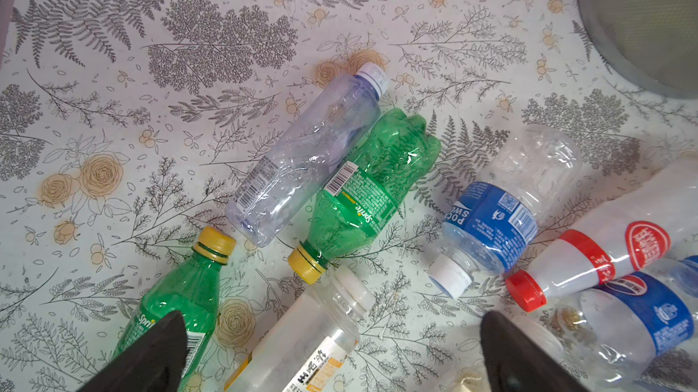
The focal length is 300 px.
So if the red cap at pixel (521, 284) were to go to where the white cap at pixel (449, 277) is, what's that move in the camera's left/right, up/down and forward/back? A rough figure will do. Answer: 74 millimetres to the left, 15 millimetres up and 23 millimetres back
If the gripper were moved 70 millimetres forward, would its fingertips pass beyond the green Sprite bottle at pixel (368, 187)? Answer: no
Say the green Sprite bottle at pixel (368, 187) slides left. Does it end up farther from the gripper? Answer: no
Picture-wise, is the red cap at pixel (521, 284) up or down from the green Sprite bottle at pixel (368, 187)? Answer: down
